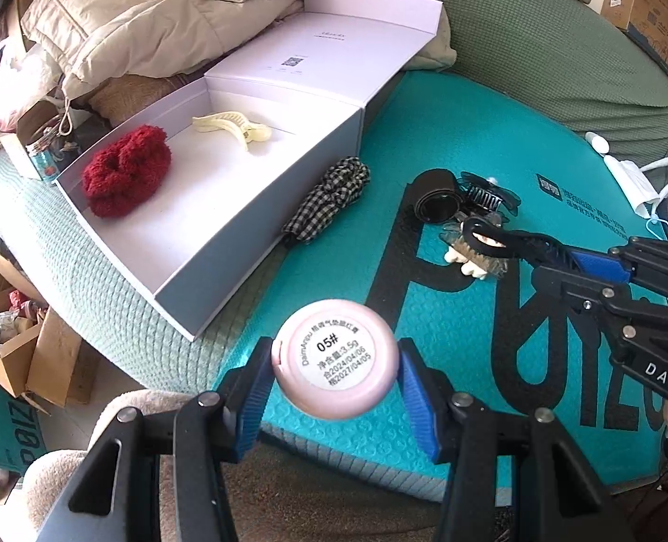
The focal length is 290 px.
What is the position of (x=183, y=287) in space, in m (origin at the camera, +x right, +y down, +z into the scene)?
(-0.080, 0.009, 0.141)

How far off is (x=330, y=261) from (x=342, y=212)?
49mm

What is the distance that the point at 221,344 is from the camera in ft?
0.571

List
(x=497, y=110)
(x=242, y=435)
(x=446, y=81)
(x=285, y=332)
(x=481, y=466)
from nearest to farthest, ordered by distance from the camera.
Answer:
(x=481, y=466), (x=242, y=435), (x=285, y=332), (x=497, y=110), (x=446, y=81)

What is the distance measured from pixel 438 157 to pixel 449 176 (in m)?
0.098

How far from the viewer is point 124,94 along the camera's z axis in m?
0.272

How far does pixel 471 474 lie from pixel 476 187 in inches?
9.17

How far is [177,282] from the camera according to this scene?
134 mm

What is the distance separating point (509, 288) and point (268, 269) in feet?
0.623

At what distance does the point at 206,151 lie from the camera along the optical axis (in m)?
0.272

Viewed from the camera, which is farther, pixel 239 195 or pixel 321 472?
pixel 239 195

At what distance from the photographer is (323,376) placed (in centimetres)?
9.8

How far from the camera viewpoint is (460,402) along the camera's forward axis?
3.01 inches

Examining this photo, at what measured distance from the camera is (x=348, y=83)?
0.780 ft

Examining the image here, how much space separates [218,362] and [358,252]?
0.411ft

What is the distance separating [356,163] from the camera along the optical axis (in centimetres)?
23.3

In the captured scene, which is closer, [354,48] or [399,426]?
[399,426]

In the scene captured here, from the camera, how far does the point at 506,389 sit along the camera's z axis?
0.529 feet

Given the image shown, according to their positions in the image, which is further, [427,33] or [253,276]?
[427,33]

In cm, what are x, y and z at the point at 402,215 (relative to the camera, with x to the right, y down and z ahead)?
(5.8, -4.7, 23.6)

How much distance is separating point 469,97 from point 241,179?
1.366 feet

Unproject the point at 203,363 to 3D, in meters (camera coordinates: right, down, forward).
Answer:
(-0.086, 0.062, 0.171)

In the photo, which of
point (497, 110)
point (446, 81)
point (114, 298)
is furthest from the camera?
point (446, 81)
